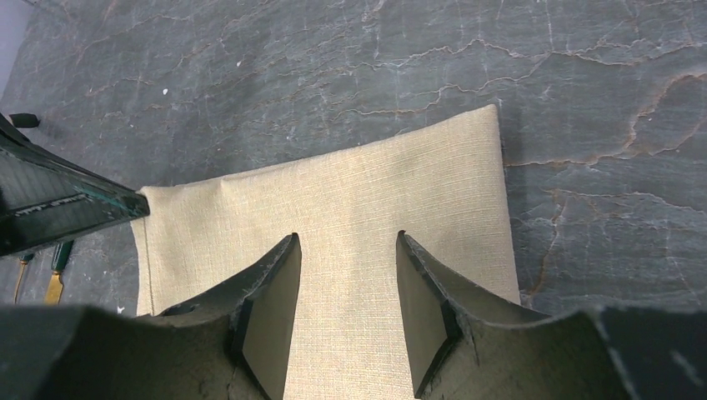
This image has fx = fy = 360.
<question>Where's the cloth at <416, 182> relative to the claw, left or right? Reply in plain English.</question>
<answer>It's right for the cloth.</answer>
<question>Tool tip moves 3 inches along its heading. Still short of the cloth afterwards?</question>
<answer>no</answer>
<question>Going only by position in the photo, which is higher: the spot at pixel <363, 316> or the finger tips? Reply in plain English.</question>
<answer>The finger tips are higher in the photo.</answer>
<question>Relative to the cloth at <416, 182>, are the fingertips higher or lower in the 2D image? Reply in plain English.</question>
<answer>In the 2D image, the fingertips appear lower than the cloth at <416, 182>.</answer>
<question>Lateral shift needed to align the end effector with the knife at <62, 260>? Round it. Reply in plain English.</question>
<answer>Something like 12 inches left.</answer>
